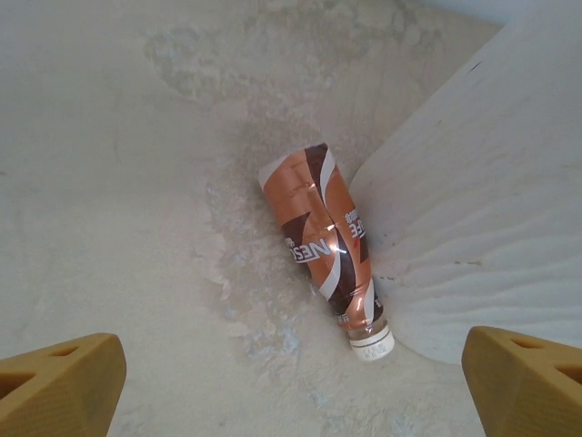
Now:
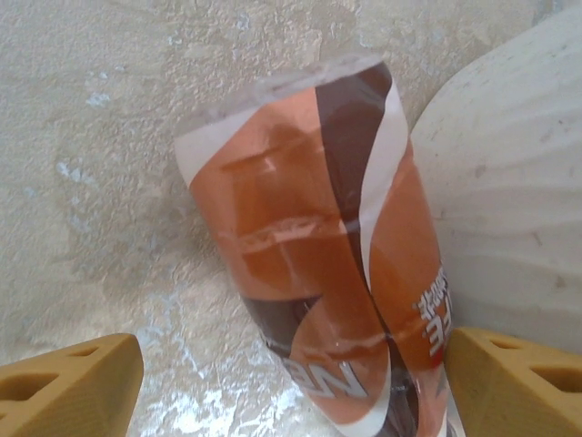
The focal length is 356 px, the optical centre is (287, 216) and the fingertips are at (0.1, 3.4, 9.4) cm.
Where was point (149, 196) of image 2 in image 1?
[240, 201]
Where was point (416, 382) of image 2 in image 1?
[349, 249]
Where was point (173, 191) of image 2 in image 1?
[249, 200]
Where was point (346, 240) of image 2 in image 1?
[316, 191]
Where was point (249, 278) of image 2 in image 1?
[285, 212]
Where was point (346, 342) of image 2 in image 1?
[320, 229]
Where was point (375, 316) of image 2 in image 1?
[329, 218]
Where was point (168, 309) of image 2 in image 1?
[248, 248]
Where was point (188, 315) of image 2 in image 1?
[256, 252]
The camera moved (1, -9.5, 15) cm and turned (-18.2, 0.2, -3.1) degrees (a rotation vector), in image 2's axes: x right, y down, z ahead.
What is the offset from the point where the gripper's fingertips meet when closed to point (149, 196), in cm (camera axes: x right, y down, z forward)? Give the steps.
In image 1: (240, 201)
Lens distortion: small
Without the rotation = (240, 201) rotated by (18.2, -0.2, 3.1) degrees = (240, 79)
Disparity in y = 79 − 196 = -117 px
Pixels from centre = 79 − 216 = -137 px
Depth = (focal length × move down − pixels from centre × move ahead) ÷ disparity = (356 × (-9.5) − (-137) × 15) ÷ (-117) = (-3382 − (-2055)) ÷ (-117) = -1327 ÷ (-117) = 11.3 cm
Right of the camera = (x − centre x) × depth ÷ focal length = (149 − 287) × 11.3 ÷ 356 = -4.4 cm
Down from the camera = (y − centre y) × depth ÷ focal length = (196 − 216) × 11.3 ÷ 356 = -0.6 cm
From the fingertips = (right, down, depth) − fingertips = (-4.4, -0.6, 11.3) − (0.1, 3.4, 9.4) = (-4.5, -4.0, 1.9) cm
Between the fingers? no
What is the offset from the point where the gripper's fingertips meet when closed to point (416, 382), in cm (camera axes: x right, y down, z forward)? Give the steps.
In image 1: (349, 249)
Lens distortion: small
Without the rotation = (349, 249) rotated by (18.2, -0.2, 3.1) degrees = (350, 138)
Disparity in y = 138 − 382 = -244 px
Pixels from centre = 138 − 216 = -78 px
Depth = (focal length × move down − pixels from centre × move ahead) ÷ disparity = (356 × (-9.5) − (-78) × 15) ÷ (-244) = (-3382 − (-1170)) ÷ (-244) = -2212 ÷ (-244) = 9.1 cm
Right of the camera = (x − centre x) × depth ÷ focal length = (416 − 287) × 9.1 ÷ 356 = 3.3 cm
Down from the camera = (y − centre y) × depth ÷ focal length = (382 − 216) × 9.1 ÷ 356 = 4.2 cm
From the fingertips = (right, down, depth) − fingertips = (3.3, 4.2, 9.1) − (0.1, 3.4, 9.4) = (3.2, 0.8, -0.3) cm
Between the fingers? maybe
